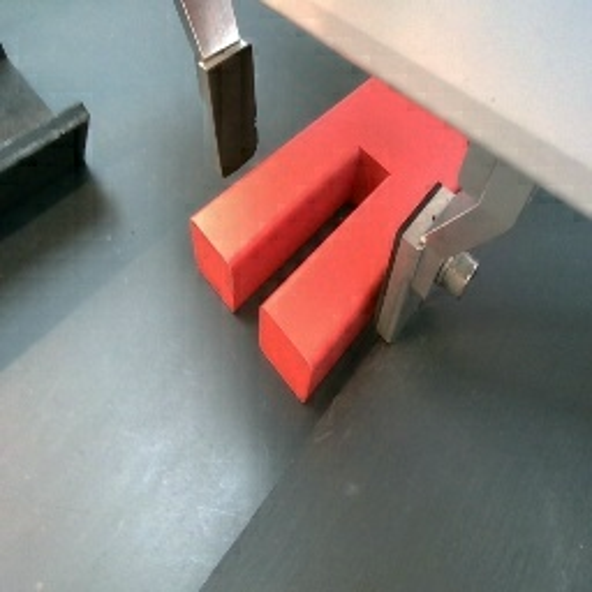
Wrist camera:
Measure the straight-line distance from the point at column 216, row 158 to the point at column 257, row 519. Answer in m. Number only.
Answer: 0.114
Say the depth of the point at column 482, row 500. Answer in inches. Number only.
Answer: 3.1
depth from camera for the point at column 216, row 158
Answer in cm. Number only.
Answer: 16.2
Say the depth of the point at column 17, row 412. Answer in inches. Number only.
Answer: 4.9
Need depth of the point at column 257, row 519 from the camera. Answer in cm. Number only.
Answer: 10.4
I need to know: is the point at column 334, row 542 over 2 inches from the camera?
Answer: Yes.
